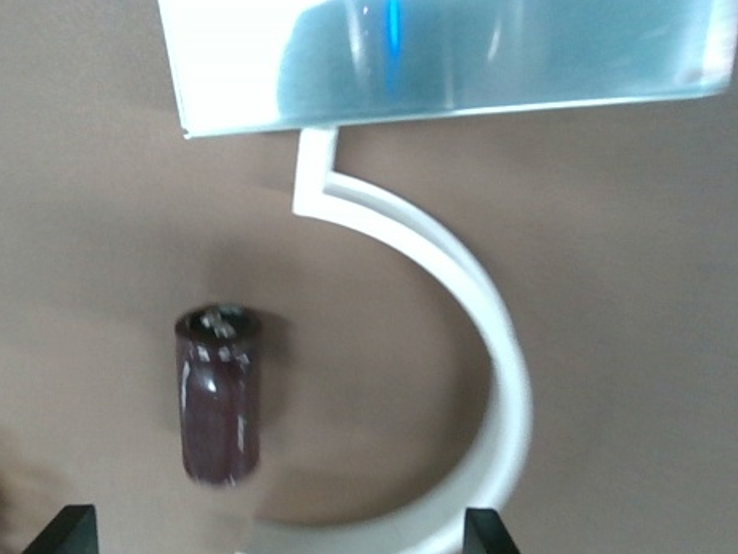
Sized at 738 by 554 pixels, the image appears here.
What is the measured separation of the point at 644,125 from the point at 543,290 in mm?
59

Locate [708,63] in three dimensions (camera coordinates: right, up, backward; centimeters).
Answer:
(7.5, 4.7, -14.6)

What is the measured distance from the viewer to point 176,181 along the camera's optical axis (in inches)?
8.11

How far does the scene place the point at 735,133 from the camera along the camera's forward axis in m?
0.192

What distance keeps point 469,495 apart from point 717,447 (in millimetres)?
93

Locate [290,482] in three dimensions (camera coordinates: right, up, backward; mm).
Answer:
(-33, -86, -253)

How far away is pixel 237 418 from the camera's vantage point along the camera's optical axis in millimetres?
214

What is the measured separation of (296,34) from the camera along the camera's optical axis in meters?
0.148

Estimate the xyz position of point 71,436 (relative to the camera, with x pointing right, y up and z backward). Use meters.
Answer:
(-0.127, -0.068, -0.251)

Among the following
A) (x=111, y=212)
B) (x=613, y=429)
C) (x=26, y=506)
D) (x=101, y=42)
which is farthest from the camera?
(x=26, y=506)

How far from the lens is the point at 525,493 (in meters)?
0.247

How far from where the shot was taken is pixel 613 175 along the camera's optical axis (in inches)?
7.80

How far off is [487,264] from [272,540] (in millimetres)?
147

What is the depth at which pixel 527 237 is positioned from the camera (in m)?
0.207

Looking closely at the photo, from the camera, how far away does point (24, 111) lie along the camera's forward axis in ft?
0.653

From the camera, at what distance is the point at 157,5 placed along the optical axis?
0.185 meters

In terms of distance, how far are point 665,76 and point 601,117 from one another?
0.144 ft

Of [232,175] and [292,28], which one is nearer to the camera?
[292,28]

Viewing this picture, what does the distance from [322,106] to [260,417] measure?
13.4 cm

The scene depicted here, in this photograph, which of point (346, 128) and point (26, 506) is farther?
point (26, 506)

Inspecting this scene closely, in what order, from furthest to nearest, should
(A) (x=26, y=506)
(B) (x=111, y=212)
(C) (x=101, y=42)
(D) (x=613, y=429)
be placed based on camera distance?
(A) (x=26, y=506)
(D) (x=613, y=429)
(B) (x=111, y=212)
(C) (x=101, y=42)

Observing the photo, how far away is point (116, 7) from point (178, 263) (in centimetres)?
8.4

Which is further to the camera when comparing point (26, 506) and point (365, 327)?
point (26, 506)
